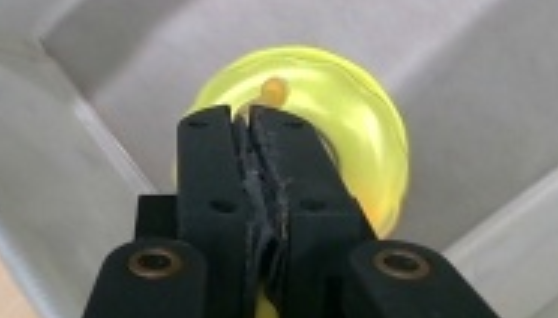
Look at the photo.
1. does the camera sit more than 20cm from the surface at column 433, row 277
No
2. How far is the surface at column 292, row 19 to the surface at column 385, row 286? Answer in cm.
33.3cm
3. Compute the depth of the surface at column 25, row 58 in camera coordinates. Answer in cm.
38.8cm
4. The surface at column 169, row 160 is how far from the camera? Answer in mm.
399mm
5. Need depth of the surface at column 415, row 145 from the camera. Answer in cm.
38.0cm
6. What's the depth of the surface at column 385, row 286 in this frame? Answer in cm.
7.3cm
